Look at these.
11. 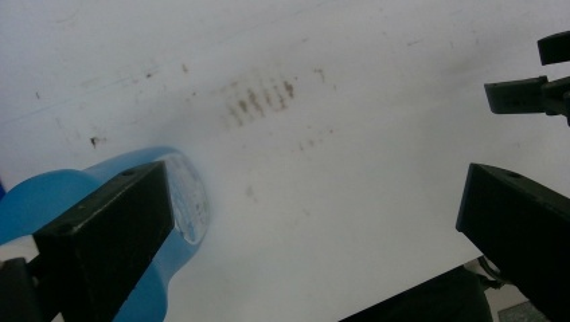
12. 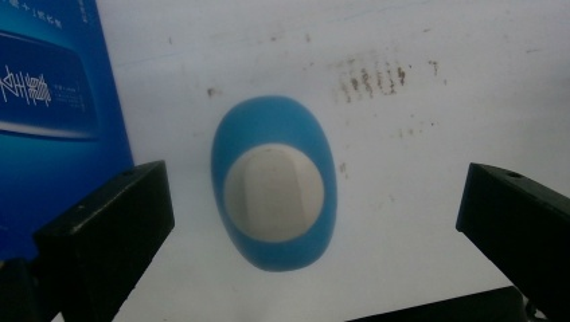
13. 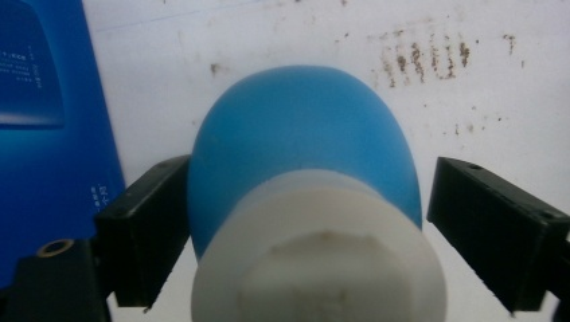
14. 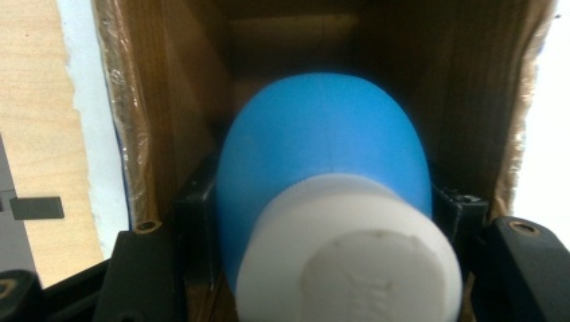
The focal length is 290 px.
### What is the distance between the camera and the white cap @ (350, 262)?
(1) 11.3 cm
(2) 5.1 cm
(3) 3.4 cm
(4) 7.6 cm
2

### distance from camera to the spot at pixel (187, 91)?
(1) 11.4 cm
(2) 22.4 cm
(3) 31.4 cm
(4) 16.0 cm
1

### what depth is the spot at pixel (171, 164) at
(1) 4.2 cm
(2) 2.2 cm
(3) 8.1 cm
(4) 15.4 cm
3

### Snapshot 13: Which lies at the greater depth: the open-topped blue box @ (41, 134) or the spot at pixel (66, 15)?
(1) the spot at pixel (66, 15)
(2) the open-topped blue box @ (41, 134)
1

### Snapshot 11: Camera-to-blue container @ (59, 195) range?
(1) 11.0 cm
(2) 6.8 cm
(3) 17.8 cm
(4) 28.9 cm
1

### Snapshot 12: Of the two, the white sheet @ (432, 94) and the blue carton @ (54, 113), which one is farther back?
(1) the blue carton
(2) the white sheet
2

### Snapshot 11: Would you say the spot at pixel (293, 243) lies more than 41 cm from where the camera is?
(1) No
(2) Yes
1

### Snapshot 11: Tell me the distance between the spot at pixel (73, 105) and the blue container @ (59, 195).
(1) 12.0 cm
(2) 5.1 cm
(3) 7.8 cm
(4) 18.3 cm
4

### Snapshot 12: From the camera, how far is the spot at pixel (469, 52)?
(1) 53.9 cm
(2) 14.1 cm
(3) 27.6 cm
3

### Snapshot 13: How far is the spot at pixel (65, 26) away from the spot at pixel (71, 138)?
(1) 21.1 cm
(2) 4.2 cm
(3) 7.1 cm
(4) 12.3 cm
3

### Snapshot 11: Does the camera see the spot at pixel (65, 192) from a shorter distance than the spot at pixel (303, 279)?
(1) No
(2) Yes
2

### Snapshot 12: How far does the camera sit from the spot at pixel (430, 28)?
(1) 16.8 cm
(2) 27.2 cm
2

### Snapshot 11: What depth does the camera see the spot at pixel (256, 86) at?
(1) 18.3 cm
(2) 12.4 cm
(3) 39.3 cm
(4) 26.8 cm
4

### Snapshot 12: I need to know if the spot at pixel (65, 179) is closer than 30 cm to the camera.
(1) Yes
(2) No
1

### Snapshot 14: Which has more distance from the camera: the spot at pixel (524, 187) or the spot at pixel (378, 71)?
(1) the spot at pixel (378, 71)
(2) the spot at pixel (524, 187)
2

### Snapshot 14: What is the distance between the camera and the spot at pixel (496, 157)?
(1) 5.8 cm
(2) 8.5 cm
2

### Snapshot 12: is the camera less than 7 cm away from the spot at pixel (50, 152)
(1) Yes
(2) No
2

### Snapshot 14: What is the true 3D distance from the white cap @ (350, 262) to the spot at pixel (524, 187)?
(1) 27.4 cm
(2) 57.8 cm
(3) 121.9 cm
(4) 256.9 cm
1

